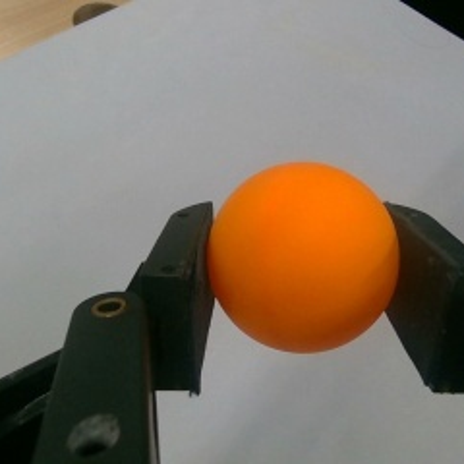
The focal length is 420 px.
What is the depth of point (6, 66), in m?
0.30
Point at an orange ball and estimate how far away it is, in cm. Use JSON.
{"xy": [302, 242], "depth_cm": 8.1}
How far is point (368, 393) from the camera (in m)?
0.23
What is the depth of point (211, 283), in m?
0.09
